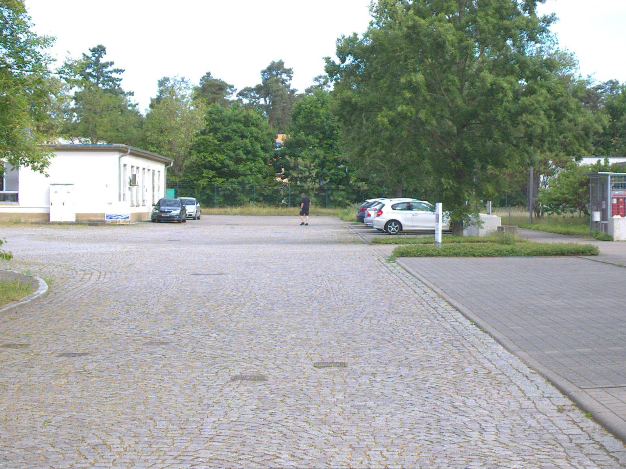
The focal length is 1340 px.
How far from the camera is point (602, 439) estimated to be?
30.1 feet

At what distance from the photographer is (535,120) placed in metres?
41.7

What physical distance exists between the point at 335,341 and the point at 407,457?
639cm

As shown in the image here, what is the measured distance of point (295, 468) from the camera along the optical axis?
7915mm

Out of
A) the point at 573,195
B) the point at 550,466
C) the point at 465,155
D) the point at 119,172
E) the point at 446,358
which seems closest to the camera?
the point at 550,466

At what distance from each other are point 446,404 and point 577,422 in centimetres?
106

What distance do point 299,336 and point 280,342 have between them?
2.26ft

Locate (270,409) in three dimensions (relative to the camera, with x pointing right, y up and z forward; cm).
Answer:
(-32, -131, 1007)

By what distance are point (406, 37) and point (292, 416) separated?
35158 mm

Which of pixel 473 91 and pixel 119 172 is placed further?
pixel 119 172

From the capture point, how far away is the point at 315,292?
73.4 ft

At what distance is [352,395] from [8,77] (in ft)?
24.6

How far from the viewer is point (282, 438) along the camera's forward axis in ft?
29.1

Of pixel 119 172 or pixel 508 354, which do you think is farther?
pixel 119 172

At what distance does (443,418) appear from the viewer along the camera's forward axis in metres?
9.84

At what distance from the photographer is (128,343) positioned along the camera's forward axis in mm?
14405

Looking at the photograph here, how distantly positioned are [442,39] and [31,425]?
3345 centimetres

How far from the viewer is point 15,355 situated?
44.4ft

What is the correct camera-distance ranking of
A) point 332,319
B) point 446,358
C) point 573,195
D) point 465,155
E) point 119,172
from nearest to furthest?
point 446,358 < point 332,319 < point 465,155 < point 573,195 < point 119,172

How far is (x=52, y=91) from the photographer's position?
16.6 m

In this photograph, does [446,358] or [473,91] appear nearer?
[446,358]

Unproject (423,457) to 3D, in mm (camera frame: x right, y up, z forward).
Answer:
(688, -1380, 8332)

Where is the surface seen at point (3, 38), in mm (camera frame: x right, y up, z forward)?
(-3601, 2268, 15634)
